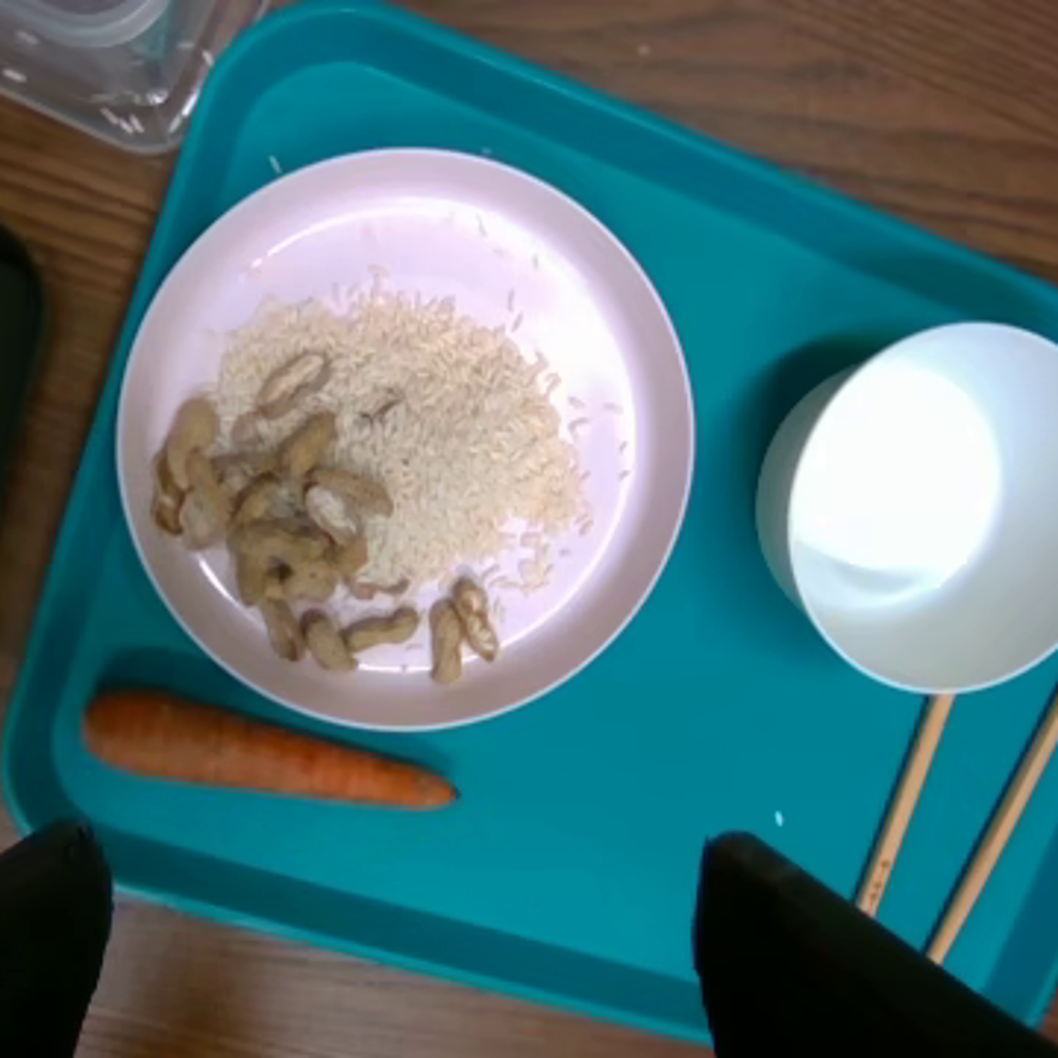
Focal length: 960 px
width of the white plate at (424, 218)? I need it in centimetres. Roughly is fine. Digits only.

19

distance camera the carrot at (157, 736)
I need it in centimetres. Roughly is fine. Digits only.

31

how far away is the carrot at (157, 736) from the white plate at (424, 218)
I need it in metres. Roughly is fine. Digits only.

0.19

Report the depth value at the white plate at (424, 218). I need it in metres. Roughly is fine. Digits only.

0.31

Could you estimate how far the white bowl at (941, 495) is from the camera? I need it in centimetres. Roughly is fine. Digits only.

35

